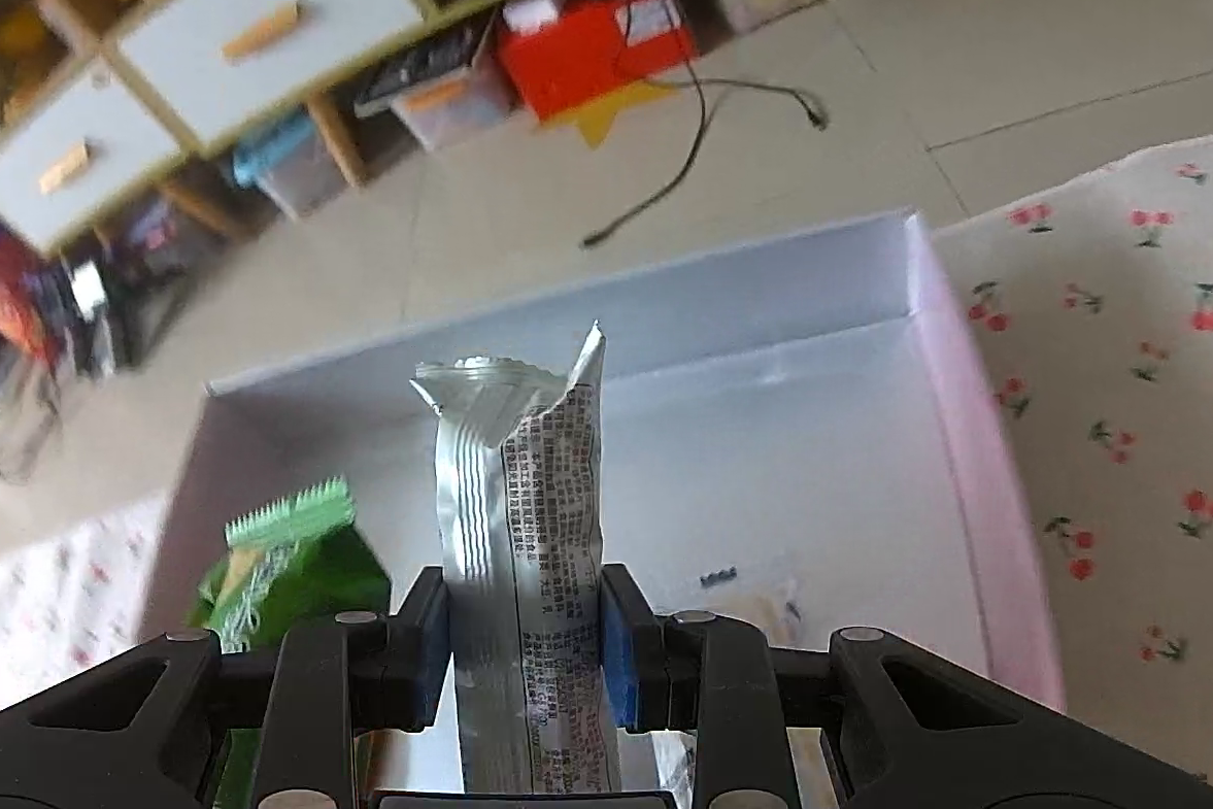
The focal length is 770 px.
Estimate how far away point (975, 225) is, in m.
0.218
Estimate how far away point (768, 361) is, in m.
0.226
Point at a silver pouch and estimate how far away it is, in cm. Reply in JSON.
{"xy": [519, 434], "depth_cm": 12.1}
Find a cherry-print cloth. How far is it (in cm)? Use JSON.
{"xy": [1154, 308], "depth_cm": 17.2}
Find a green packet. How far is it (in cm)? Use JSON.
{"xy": [296, 560], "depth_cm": 15.3}
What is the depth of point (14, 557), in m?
0.372
